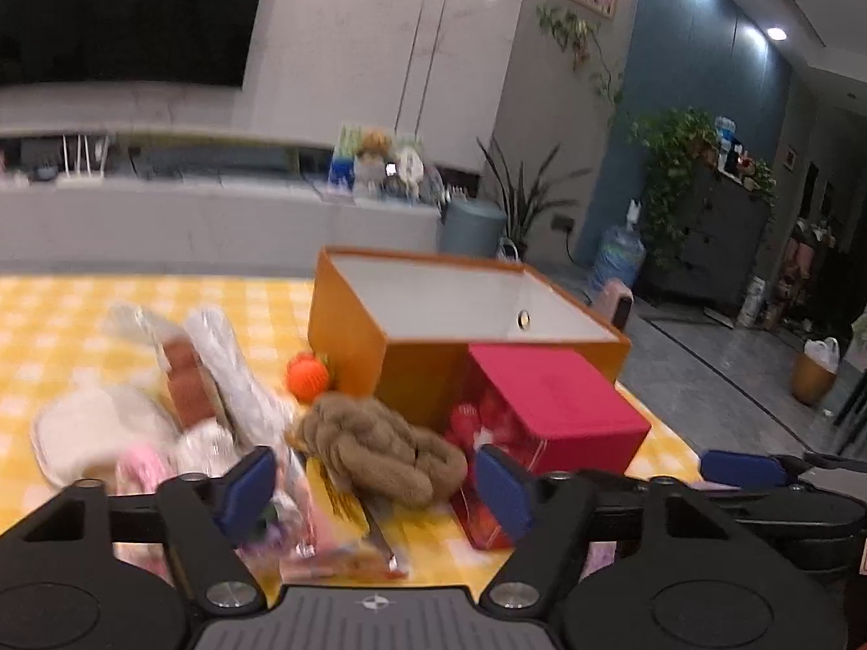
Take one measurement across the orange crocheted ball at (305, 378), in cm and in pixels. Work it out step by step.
Actual size ≈ 4.4 cm
Opposite edges: (291, 393), (322, 361)
Size in the image = √((322 − 291)² + (393 − 361)²) = 45 px
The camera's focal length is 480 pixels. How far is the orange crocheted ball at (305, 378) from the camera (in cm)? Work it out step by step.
Distance = focal length × actual size ÷ size in the image = 480 × 4.4 ÷ 45 = 46.9 cm
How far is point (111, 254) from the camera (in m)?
1.638
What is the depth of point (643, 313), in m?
2.395
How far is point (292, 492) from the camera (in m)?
0.299
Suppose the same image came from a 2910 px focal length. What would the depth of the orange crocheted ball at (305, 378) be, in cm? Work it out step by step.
Distance = focal length × actual size ÷ size in the image = 2910 × 4.4 ÷ 45 = 284.5 cm
